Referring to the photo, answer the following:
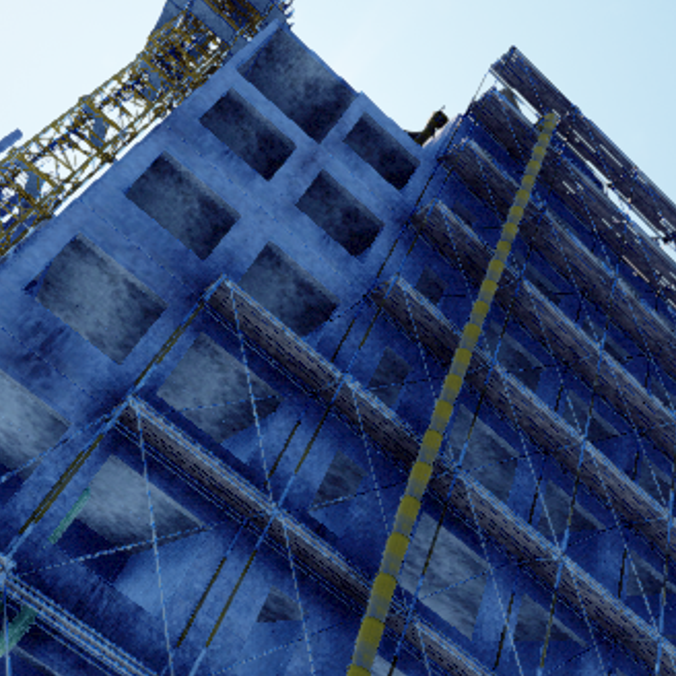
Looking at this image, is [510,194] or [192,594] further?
[510,194]

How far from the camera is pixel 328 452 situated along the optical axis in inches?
707

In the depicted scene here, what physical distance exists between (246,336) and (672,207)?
2399 centimetres

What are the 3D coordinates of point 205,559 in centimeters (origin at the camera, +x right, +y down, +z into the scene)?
(-306, 497, 1501)

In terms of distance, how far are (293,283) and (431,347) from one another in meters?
4.83

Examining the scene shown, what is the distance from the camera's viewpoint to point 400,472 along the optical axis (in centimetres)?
1910

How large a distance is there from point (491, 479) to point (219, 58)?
30082 millimetres

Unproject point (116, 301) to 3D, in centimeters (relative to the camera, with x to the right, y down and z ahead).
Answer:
(-646, -108, 1862)

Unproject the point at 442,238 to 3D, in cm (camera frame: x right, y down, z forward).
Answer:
(351, -351, 2297)

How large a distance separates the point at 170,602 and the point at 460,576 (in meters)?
11.0

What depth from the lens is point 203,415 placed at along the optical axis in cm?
2142

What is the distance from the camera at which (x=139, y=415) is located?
44.1 ft

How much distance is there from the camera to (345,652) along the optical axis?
16181 mm

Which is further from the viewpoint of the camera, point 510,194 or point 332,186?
point 510,194

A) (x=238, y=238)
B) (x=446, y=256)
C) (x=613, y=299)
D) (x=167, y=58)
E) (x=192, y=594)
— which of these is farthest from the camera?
(x=167, y=58)

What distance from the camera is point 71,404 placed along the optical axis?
14.5 metres

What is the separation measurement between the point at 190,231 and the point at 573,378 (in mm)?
14986

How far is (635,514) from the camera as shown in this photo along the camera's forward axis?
23099 millimetres

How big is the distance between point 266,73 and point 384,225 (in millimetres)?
8314

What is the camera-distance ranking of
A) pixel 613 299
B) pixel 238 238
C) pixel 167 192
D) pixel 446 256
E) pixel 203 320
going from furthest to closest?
1. pixel 613 299
2. pixel 446 256
3. pixel 167 192
4. pixel 238 238
5. pixel 203 320

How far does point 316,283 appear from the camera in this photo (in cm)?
2010

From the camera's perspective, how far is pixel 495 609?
19.3 m

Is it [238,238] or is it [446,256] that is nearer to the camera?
[238,238]
